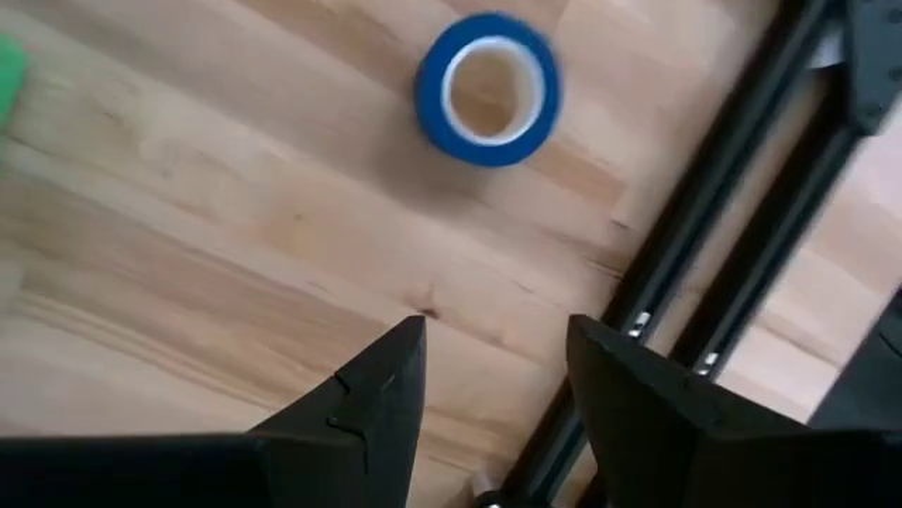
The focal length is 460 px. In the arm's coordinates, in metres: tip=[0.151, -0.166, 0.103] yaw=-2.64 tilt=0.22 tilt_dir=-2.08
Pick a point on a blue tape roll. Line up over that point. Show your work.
Blue tape roll: at (488, 89)
Spot straight below the gripper: (435, 235)
Offset right in the image: about 0.025 m
Offset up in the image: about 0.068 m
Image right, in the arm's axes = (cos(yaw), sin(yaw)) = (cos(-2.64), sin(-2.64)) = (-0.877, -0.481)
Image up, in the arm's axes = (-sin(yaw), cos(yaw)) = (0.481, -0.877)
Move = offset right * image right + offset up * image up = 0.025 * (-0.877, -0.481) + 0.068 * (0.481, -0.877) = (0.011, -0.072) m
Target = tip + move = (0.151, -0.166) + (0.011, -0.072) = (0.162, -0.238) m
Length of the move = sqrt(0.011^2 + (-0.072)^2) = 0.073 m
Lined up already (within 0.02 m)? 0.073 >= 0.02, so no
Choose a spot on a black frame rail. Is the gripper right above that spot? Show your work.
Black frame rail: at (757, 251)
Spot straight below the gripper: (435, 235)
Offset right in the image: about 0.173 m
Offset up in the image: about -0.013 m
Image right, in the arm's axes = (cos(yaw), sin(yaw)) = (cos(-2.64), sin(-2.64)) = (-0.877, -0.481)
Image up, in the arm's axes = (-sin(yaw), cos(yaw)) = (0.481, -0.877)
Move = offset right * image right + offset up * image up = 0.173 * (-0.877, -0.481) + (-0.013) * (0.481, -0.877) = (-0.158, -0.072) m
Target = tip + move = (0.151, -0.166) + (-0.158, -0.072) = (-0.007, -0.238) m
Length of the move = sqrt((-0.158)^2 + (-0.072)^2) = 0.174 m
Lined up (within 0.02 m)? 0.174 >= 0.02, so no
